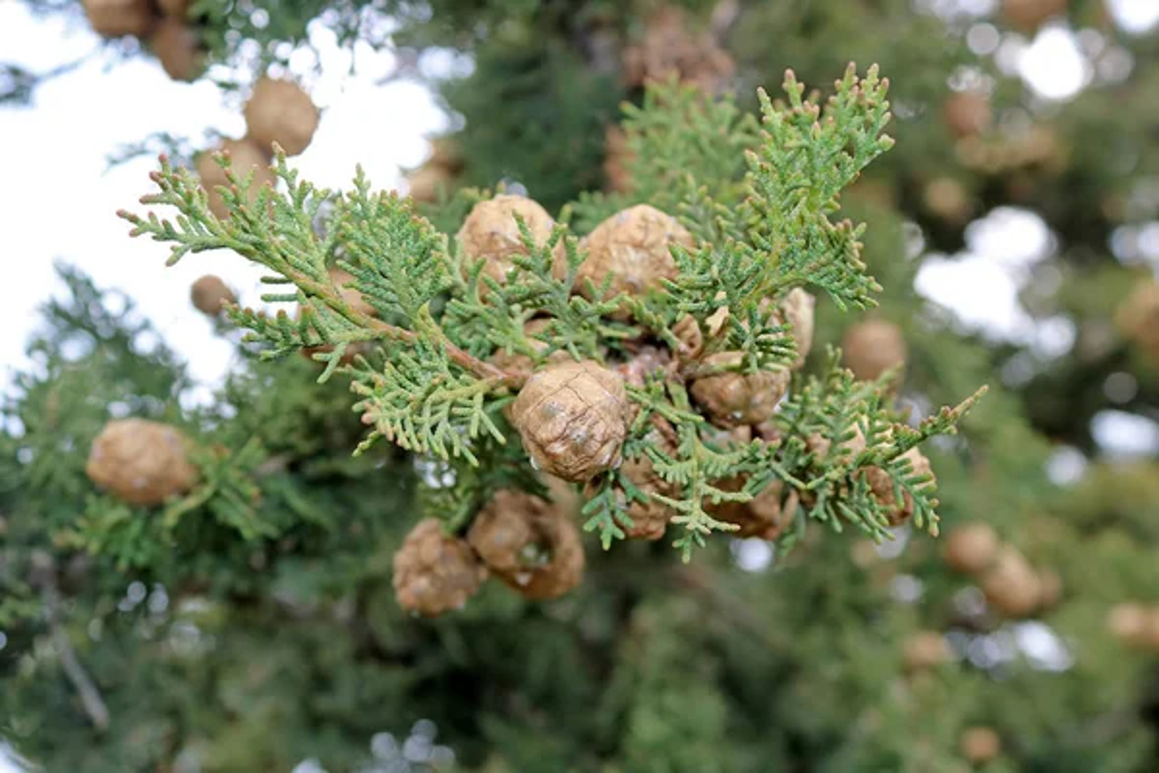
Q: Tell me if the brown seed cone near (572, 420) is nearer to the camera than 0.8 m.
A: Yep.
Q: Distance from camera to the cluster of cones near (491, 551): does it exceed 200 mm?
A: Yep.
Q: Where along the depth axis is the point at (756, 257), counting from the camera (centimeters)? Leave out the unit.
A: 38.4
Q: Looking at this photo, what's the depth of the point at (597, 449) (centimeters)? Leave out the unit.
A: 38.5
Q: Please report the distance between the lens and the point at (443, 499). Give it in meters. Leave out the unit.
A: 0.456
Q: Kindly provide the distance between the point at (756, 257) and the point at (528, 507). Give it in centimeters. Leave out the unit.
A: 11.2
